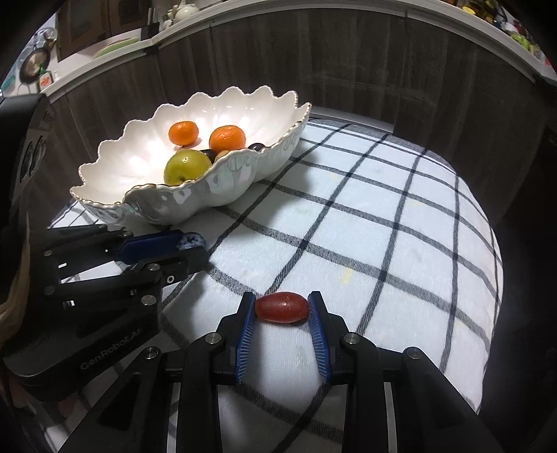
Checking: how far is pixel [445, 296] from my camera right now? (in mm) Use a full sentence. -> The range from the camera to pixel [445, 296] is 116 mm.
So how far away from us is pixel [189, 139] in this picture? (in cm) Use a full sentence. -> The camera is separated from pixel [189, 139] by 26.0 cm.
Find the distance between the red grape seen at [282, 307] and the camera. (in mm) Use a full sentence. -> From the viewpoint of this photo, the red grape seen at [282, 307] is 109 mm away.
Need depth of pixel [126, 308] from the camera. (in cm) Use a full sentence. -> The camera sees pixel [126, 308] at a depth of 7.0 cm.
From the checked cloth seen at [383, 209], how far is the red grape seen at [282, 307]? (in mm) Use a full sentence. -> Going straight from the checked cloth seen at [383, 209] to the red grape seen at [282, 307] covers 130 mm.
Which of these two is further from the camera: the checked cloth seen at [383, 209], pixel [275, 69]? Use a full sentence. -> Between pixel [275, 69] and the checked cloth seen at [383, 209], the one that lies farther from the camera is pixel [275, 69].
